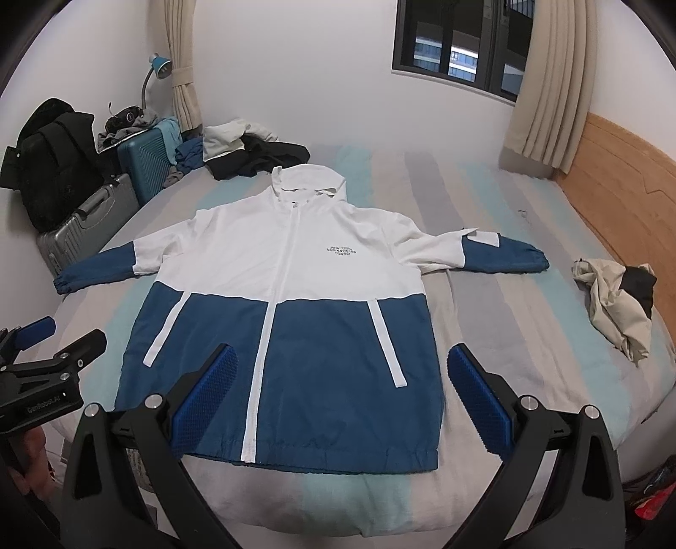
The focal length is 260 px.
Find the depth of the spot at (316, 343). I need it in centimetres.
41.1 centimetres
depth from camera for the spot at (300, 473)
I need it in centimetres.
26.3 centimetres
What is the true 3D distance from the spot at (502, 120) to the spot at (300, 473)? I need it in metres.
1.556 metres
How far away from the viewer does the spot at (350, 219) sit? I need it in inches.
26.7 inches
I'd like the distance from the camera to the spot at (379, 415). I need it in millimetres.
328 millimetres
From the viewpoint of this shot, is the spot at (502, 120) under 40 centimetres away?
nope
